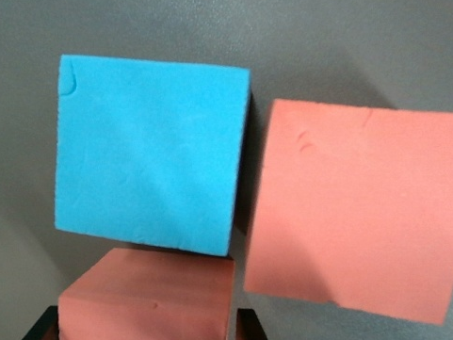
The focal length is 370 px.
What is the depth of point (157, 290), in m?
0.14
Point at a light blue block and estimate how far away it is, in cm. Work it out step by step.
Position in the image: (151, 153)
Edges: (137, 243), (156, 61)
Apparent span = √((156 - 137)² + (243 - 61)²) = 183 px
Physical span ≈ 5.8 cm
Distance = focal length · physical span / apparent span = 370 · 5.8 / 183 = 11.7 cm
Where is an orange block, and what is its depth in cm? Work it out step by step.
Position in the image: (145, 332)
Edges: (59, 332), (227, 332)
Apparent span = 227 - 59 = 168 px
Physical span ≈ 6.1 cm
Distance = focal length · physical span / apparent span = 370 · 6.1 / 168 = 13.4 cm
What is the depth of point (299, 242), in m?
0.11
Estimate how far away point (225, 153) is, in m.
0.11
